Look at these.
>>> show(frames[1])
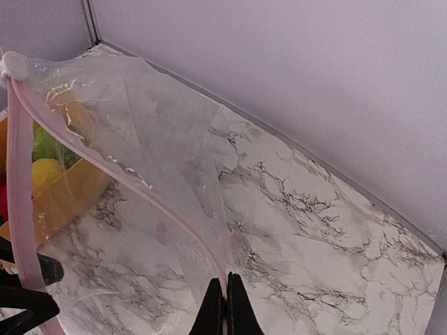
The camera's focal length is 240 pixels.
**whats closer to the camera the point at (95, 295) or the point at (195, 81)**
The point at (95, 295)

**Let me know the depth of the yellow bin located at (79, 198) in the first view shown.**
32.1 cm

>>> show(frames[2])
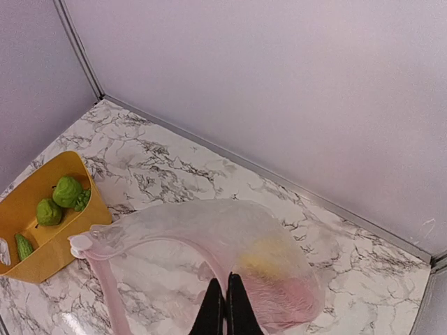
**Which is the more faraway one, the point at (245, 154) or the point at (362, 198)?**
The point at (245, 154)

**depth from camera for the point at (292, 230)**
44.0 cm

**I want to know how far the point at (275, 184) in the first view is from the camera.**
40.6 cm

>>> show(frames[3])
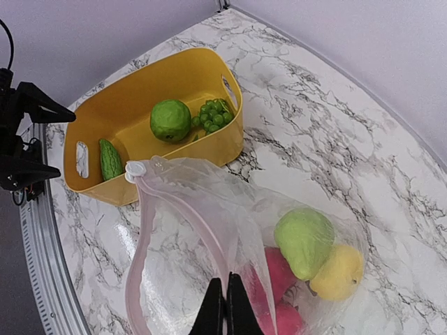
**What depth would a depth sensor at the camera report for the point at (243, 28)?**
59.0 cm

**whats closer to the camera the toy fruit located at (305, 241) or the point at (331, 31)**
The toy fruit located at (305, 241)

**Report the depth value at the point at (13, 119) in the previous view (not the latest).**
60.9 cm

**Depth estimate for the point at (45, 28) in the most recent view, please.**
47.2 cm

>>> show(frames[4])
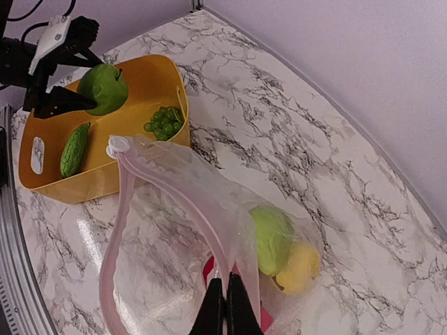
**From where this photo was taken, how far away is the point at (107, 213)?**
39.0 cm

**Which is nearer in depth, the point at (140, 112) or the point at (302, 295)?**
The point at (302, 295)

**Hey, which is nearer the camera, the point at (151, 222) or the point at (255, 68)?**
The point at (151, 222)

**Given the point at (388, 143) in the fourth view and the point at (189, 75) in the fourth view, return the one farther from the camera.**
The point at (189, 75) in the fourth view

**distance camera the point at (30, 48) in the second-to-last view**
48.3 cm

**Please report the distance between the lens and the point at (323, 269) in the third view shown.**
24.0 cm

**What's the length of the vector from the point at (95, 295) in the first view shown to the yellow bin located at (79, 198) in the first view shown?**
14.9 cm

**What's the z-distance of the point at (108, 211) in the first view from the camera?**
35.9 cm

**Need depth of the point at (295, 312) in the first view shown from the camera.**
29.1 cm

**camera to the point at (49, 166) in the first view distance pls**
31.8 cm

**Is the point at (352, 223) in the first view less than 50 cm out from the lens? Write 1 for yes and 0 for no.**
1

